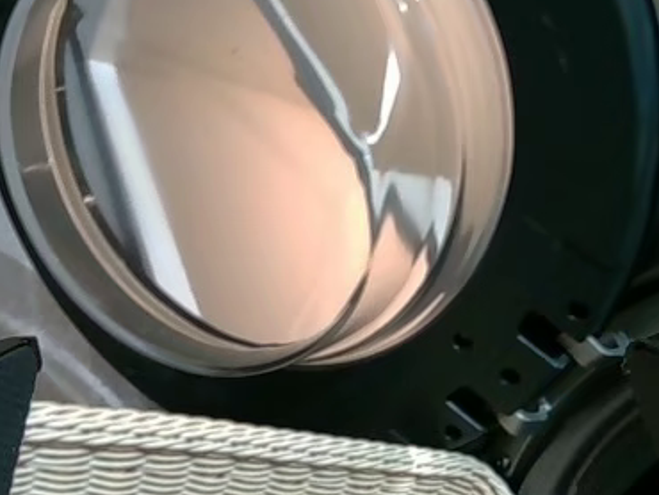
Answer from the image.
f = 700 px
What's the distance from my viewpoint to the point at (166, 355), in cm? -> ~38.7 centimeters
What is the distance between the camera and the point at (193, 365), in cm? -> ~38.2 centimeters
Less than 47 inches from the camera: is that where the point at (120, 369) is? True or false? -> true
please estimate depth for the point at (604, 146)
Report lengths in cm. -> ~31.9 centimeters
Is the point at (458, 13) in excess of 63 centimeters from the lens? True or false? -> false
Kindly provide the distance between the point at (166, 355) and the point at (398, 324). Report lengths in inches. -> ~5.1 inches
